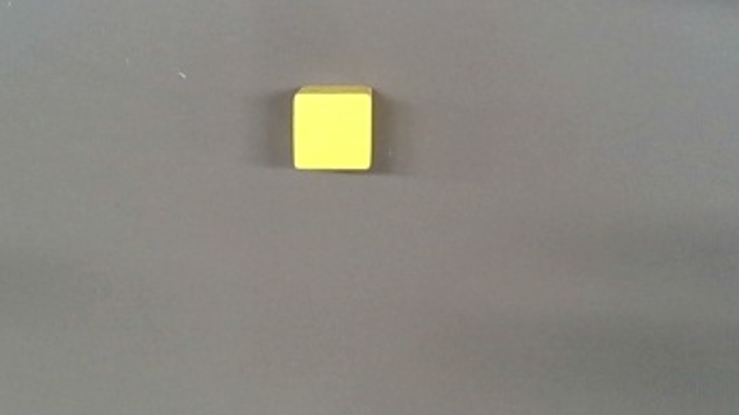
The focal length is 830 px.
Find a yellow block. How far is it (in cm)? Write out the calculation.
Position in the image: (332, 116)
Opposite edges: (332, 86), (332, 170)
Apparent size = 170 − 86 = 84 px
Actual size ≈ 5.4 cm
Distance from the camera = focal length × actual size ÷ apparent size = 830 × 5.4 ÷ 84 = 53.4 cm
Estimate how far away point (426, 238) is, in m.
0.592
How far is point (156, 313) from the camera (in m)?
0.615
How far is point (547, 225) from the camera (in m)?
0.584
